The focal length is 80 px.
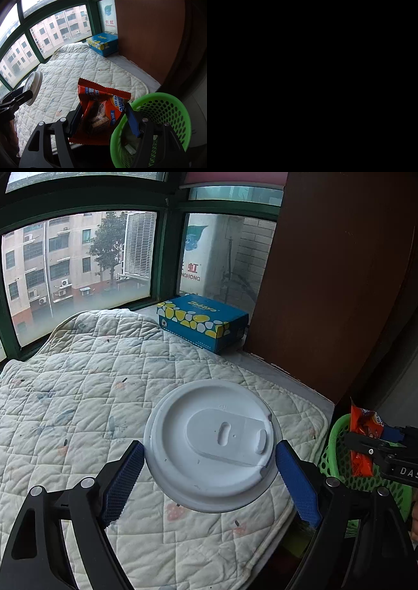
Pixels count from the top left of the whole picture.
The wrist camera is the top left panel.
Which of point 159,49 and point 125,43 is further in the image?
point 125,43

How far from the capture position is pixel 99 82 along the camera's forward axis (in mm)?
335

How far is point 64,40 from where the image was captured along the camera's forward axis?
621 millimetres

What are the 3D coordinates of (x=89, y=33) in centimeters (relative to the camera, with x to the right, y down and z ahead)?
(-14.9, -52.7, 71.2)

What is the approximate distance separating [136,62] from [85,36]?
2.071ft

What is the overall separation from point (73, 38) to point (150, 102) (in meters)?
0.810

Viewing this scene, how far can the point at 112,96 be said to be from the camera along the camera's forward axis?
0.337ft

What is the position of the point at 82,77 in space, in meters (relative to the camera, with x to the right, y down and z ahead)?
(-0.102, -0.030, 0.373)

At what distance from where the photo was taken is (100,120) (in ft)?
0.302

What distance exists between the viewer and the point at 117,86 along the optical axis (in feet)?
1.007

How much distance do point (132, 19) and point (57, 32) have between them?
2.142ft

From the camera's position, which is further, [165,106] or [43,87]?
[43,87]

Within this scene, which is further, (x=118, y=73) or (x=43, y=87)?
(x=43, y=87)

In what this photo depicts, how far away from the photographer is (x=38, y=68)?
51.9cm

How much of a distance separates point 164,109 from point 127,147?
8.88 inches

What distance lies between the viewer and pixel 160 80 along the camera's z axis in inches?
10.64

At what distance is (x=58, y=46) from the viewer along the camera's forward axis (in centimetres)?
62.1
